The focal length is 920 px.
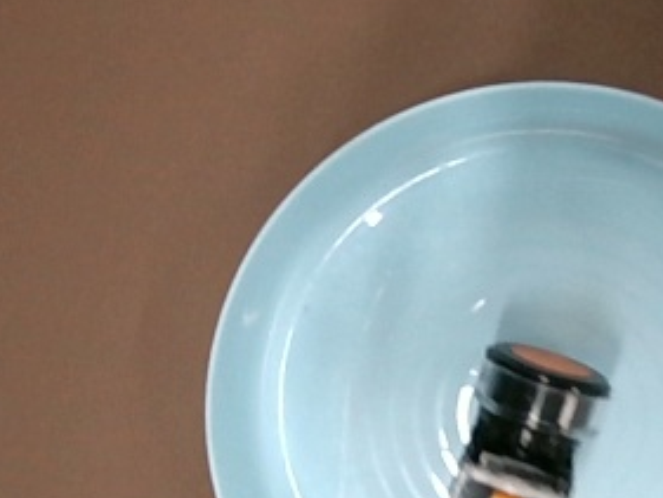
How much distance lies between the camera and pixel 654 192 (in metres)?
0.235

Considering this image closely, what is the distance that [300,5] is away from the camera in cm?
26.8

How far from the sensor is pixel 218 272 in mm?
279

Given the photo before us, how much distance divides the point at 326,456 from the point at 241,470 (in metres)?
0.024

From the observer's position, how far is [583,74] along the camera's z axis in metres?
0.249

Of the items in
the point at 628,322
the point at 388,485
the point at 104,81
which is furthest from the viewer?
the point at 104,81

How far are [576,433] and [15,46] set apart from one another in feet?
0.651

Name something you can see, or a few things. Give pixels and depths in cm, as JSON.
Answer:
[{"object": "orange switch", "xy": [522, 480], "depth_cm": 22.2}, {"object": "blue plate", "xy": [322, 374], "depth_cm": 26.5}]

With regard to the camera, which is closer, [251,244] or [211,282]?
[251,244]

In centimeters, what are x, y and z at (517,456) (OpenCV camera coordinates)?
(4.7, 5.3, 22.6)

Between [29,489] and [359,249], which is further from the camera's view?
[29,489]

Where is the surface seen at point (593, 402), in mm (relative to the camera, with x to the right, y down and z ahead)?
(67, 39, 226)

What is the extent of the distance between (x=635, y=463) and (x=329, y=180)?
11.6cm

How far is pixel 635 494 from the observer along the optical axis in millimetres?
244

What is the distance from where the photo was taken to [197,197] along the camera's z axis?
28.0cm

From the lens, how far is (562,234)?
0.802 feet

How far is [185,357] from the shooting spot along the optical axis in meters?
0.284

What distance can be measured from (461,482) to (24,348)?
147 millimetres
